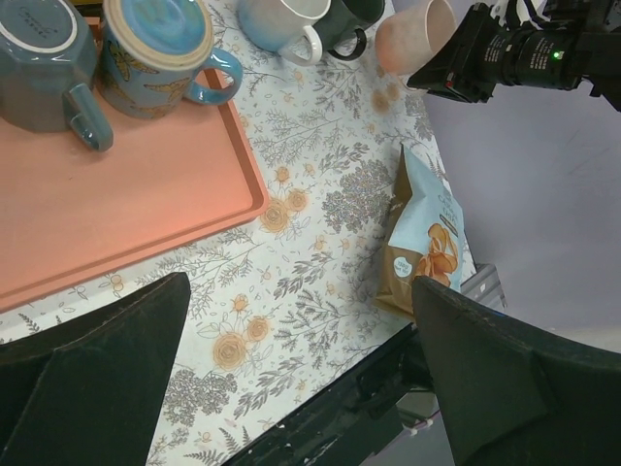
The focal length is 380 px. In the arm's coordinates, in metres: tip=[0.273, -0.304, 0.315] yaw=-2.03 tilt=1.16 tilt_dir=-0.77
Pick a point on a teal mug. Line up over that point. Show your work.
Teal mug: at (49, 49)
Going straight down, the gripper lands at: (136, 296)
Offset right in the image: about -0.095 m
Offset up in the image: about 0.158 m
Image right, in the arm's axes = (cos(yaw), sin(yaw)) = (cos(-2.03), sin(-2.03)) = (-0.443, -0.896)
Image up, in the arm's axes = (-sin(yaw), cos(yaw)) = (0.896, -0.443)
Move = offset right * image right + offset up * image up = -0.095 * (-0.443, -0.896) + 0.158 * (0.896, -0.443) = (0.184, 0.015) m
Target = tip + move = (0.273, -0.304) + (0.184, 0.015) = (0.457, -0.289) m
Length of the move = sqrt(0.184^2 + 0.015^2) = 0.185 m
Lined up before moving (within 0.02 m)? 0.185 >= 0.02, so no
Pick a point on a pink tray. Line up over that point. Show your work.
Pink tray: at (84, 213)
Going straight down, the gripper lands at: (136, 296)
Offset right in the image: about -0.054 m
Offset up in the image: about 0.075 m
Image right, in the arm's axes = (cos(yaw), sin(yaw)) = (cos(-2.03), sin(-2.03)) = (-0.443, -0.896)
Image up, in the arm's axes = (-sin(yaw), cos(yaw)) = (0.896, -0.443)
Move = offset right * image right + offset up * image up = -0.054 * (-0.443, -0.896) + 0.075 * (0.896, -0.443) = (0.091, 0.015) m
Target = tip + move = (0.273, -0.304) + (0.091, 0.015) = (0.364, -0.289) m
Length of the move = sqrt(0.091^2 + 0.015^2) = 0.092 m
Lined up before moving (within 0.02 m)? 0.092 >= 0.02, so no
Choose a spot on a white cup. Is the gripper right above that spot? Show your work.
White cup: at (273, 23)
Going straight down, the gripper lands at: (136, 296)
Offset right in the image: about 0.113 m
Offset up in the image: about 0.319 m
Image right, in the arm's axes = (cos(yaw), sin(yaw)) = (cos(-2.03), sin(-2.03)) = (-0.443, -0.896)
Image up, in the arm's axes = (-sin(yaw), cos(yaw)) = (0.896, -0.443)
Move = offset right * image right + offset up * image up = 0.113 * (-0.443, -0.896) + 0.319 * (0.896, -0.443) = (0.236, -0.243) m
Target = tip + move = (0.273, -0.304) + (0.236, -0.243) = (0.509, -0.547) m
Length of the move = sqrt(0.236^2 + (-0.243)^2) = 0.339 m
Lined up (within 0.02 m)? 0.339 >= 0.02, so no
